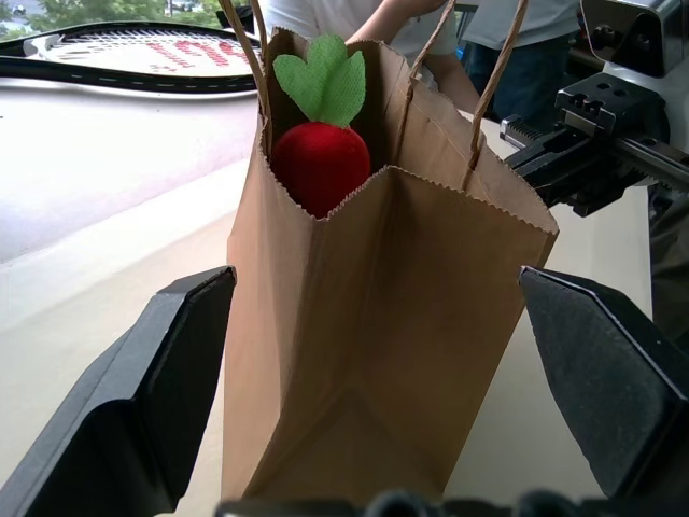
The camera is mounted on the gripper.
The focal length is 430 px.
**What depth does the camera see the spot at pixel (x=165, y=408) at? No need to be exact.**
65 millimetres

**Let me check the distance from the spot at pixel (x=165, y=408) to the spot at pixel (x=17, y=322). No need to be exact.**
219 millimetres

**How far away from the viewer does the spot at pixel (x=567, y=120) sit? No need to be exact.**
201 millimetres

**How far off is the spot at pixel (x=642, y=457) from whoever took this picture? No need to be exact.**
64 millimetres

**How far does the spot at pixel (x=17, y=322) lie from the point of view of this shot? No need to be exact.**
227 millimetres

**Which one is deeper in the image, the spot at pixel (x=215, y=145) or the spot at pixel (x=617, y=111)?**
The spot at pixel (x=215, y=145)

